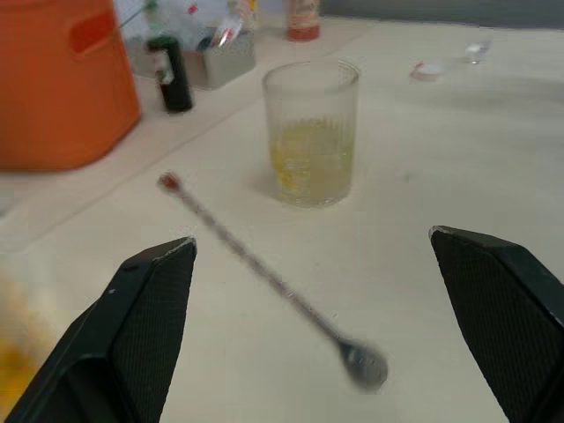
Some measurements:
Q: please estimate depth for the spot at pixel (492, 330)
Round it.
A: Depth: 0.07 meters.
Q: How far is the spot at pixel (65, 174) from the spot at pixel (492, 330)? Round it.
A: 0.39 meters or so.
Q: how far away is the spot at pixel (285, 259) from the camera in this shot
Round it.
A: Its depth is about 0.24 meters.
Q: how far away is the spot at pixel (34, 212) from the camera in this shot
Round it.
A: 0.31 meters, roughly.
